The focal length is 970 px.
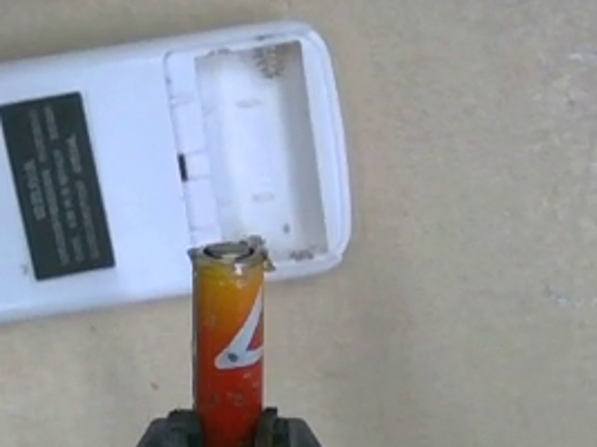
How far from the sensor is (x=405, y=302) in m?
0.227

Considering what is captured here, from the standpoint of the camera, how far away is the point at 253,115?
0.670 ft

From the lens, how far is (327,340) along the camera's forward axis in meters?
0.227

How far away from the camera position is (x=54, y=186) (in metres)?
0.195

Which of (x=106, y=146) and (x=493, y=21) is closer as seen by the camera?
(x=106, y=146)

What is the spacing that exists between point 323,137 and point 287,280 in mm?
37

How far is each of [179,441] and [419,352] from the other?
0.120 m

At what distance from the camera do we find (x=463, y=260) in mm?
227

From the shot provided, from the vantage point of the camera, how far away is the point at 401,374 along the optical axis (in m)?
0.230

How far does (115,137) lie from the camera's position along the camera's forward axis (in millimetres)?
195

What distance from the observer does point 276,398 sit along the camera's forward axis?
22.8cm

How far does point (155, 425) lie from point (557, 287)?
0.441 feet

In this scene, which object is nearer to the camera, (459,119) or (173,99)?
(173,99)

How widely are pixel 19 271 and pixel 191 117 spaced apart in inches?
1.88

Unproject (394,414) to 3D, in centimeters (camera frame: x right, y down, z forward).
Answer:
(2.2, 4.5, 23.2)

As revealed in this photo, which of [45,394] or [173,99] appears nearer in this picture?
[173,99]

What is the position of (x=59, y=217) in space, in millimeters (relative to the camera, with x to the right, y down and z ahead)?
(-49, -1, 196)

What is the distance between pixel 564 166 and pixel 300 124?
0.211 ft

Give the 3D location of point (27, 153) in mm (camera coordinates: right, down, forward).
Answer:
(-55, -14, 193)

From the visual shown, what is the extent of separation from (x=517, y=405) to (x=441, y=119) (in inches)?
2.81

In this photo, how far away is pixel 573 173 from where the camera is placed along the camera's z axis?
0.227m
